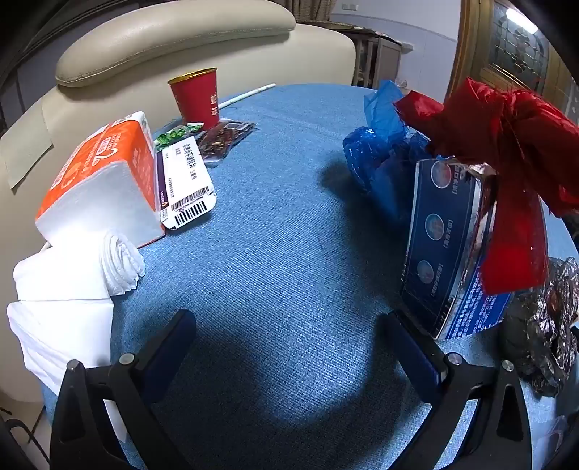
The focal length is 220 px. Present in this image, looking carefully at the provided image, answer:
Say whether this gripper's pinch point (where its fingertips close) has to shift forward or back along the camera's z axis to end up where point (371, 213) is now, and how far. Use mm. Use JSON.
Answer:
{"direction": "forward", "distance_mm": 28}

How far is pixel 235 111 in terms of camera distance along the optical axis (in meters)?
0.302

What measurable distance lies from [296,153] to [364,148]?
0.083m

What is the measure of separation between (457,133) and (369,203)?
0.329 ft

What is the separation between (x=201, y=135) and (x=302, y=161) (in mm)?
134

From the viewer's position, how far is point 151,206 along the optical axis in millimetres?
127

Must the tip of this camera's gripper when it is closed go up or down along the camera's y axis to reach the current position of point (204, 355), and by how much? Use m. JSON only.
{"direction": "down", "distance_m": 0.021}

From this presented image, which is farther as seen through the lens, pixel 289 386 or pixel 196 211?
pixel 196 211

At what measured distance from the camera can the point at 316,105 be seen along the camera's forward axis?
312 mm

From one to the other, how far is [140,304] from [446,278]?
0.167m

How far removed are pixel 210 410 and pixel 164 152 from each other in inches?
8.84

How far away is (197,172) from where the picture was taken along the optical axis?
16.1cm

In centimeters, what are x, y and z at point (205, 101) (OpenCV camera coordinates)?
(-11.1, -19.6, 23.5)

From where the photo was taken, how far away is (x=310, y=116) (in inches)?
10.89

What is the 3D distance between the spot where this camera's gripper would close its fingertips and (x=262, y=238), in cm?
4.6

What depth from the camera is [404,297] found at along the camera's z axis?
0.113m

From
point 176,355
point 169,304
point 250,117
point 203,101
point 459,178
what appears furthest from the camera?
point 250,117

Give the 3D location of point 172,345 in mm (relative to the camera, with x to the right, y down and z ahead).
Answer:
(-50, 42, 81)

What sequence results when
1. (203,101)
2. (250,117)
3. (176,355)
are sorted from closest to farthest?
(176,355) → (203,101) → (250,117)

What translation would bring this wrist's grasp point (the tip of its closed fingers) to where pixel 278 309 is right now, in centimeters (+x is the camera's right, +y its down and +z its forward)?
(-0.5, -0.2, -1.4)

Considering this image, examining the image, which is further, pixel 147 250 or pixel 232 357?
pixel 147 250

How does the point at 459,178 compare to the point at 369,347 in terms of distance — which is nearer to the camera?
the point at 459,178

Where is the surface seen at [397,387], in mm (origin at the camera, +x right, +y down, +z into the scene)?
(56, 72, 87)

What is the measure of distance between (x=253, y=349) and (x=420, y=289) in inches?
3.52

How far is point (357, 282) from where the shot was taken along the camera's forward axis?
0.410ft

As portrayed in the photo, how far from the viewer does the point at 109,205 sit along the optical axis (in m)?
0.107

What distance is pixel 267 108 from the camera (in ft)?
0.993
